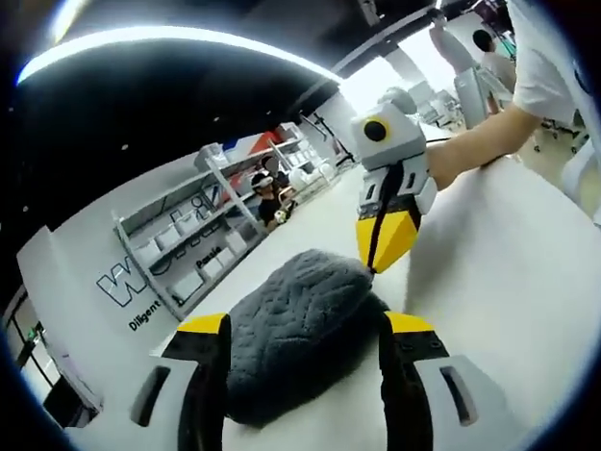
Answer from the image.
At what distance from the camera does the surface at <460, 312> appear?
roughly 11cm
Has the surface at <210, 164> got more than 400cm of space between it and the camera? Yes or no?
no
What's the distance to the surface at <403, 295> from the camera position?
roughly 17cm
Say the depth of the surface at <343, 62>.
roughly 413cm
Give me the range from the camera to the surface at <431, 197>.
roughly 15cm
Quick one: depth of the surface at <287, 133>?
roughly 519cm
